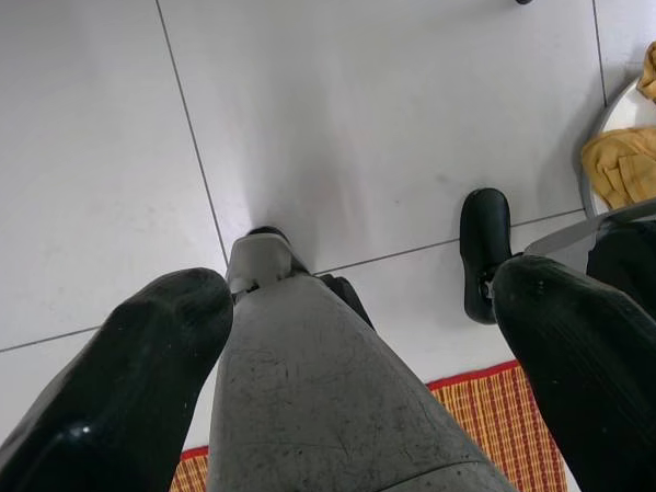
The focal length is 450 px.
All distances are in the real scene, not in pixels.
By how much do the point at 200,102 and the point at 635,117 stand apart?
592 mm

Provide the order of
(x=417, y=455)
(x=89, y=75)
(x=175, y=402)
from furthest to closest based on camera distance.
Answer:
1. (x=89, y=75)
2. (x=417, y=455)
3. (x=175, y=402)

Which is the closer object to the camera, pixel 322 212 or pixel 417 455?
pixel 417 455

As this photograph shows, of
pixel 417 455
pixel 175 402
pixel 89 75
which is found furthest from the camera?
pixel 89 75

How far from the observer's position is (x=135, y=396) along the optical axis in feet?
0.204

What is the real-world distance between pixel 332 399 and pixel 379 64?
564 millimetres

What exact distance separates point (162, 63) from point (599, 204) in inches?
25.20

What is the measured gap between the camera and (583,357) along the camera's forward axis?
2.82 inches

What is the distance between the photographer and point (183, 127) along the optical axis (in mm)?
588

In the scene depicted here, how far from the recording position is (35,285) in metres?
0.604

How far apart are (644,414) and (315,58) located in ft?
1.968

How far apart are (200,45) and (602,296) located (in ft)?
1.990

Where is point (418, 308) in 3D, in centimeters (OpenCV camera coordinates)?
(13.7, 9.4, 66.7)

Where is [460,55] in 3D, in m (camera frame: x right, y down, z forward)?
(0.182, -0.261, 0.609)

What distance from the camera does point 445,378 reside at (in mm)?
685

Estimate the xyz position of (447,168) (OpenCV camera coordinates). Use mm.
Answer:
(170, -110, 633)

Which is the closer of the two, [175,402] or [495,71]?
[175,402]

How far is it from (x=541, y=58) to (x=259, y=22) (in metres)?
0.391

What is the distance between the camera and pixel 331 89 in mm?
600

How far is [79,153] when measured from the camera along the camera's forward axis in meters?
0.580

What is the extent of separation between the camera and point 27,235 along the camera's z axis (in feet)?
1.939

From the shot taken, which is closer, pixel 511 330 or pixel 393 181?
pixel 511 330

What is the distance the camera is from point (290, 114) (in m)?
0.600
